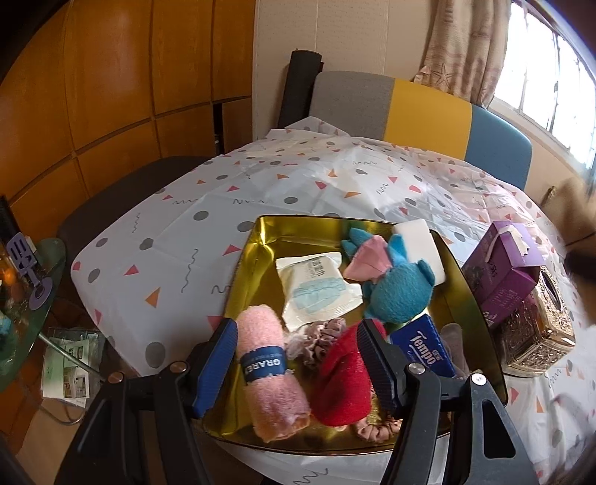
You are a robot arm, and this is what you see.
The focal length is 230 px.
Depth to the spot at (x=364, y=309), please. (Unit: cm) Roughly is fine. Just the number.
25
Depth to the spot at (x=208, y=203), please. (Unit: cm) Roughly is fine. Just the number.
44
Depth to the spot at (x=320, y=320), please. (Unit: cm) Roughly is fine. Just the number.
22
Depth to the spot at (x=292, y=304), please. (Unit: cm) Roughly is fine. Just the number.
22
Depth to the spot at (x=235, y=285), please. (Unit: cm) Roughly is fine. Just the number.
23
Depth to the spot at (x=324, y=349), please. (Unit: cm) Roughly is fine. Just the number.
18
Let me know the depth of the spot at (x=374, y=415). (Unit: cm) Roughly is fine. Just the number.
17
